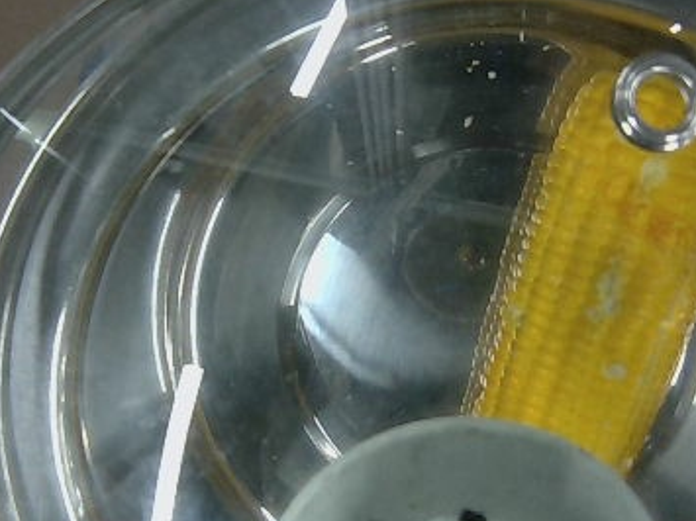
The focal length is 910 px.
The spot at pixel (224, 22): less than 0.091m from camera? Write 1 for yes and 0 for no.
0

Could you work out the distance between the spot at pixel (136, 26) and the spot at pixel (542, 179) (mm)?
The distance from the spot at pixel (136, 26) to the spot at pixel (542, 179) is 111mm.

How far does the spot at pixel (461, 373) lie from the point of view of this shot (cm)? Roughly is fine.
The estimated depth of the spot at pixel (461, 373) from the camera is 29cm.

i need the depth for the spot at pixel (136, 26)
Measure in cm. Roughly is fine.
The spot at pixel (136, 26) lies at roughly 18cm from the camera.

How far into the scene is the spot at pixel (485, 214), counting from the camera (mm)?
The spot at pixel (485, 214) sits 268mm from the camera.

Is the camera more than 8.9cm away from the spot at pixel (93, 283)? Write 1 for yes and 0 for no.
1

